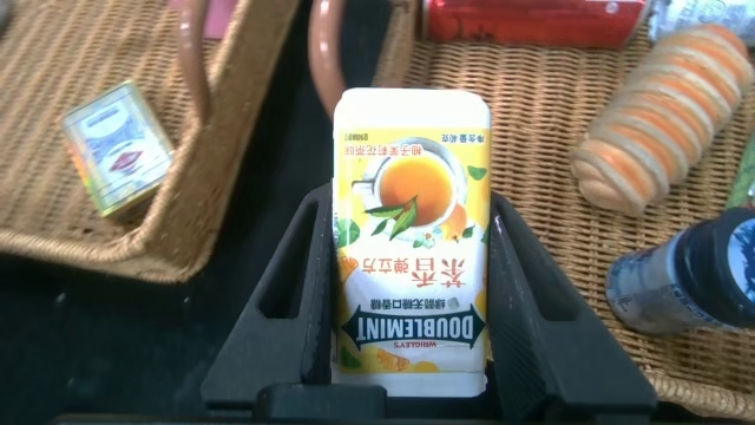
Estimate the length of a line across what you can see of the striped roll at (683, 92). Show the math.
Actual size: about 14.5 cm
Endpoints: (595, 205), (731, 32)
Apparent size = sqrt((731 - 595)^2 + (205 - 32)^2) = 220 px
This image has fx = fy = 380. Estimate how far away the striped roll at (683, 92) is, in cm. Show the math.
Distance = focal length * actual size / apparent size = 380 * 14.5 / 220 = 25.0 cm
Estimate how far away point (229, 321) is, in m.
0.249
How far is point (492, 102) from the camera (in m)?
0.290
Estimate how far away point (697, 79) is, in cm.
23.4
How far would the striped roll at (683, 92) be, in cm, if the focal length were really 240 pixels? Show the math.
Distance = focal length * actual size / apparent size = 240 * 14.5 / 220 = 15.8 cm
